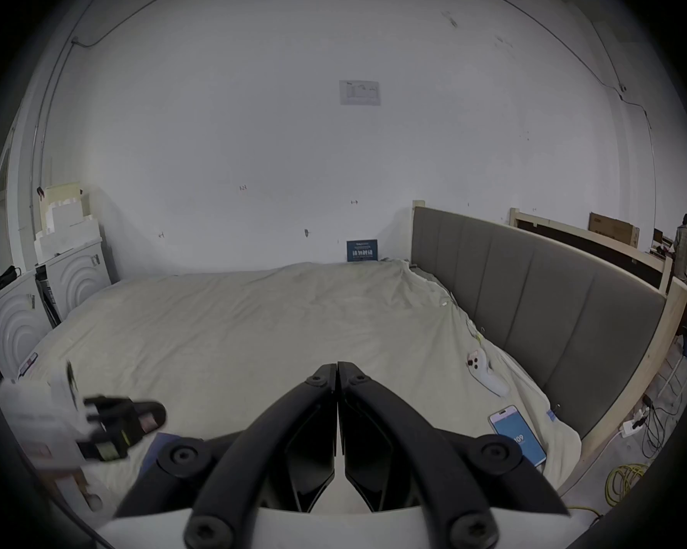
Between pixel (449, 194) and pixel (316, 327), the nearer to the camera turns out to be pixel (316, 327).
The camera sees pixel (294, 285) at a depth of 36.4 inches.
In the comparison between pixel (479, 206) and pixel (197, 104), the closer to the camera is pixel (197, 104).
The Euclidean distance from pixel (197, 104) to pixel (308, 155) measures 31.5 inches.
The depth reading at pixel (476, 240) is 22.9 inches.
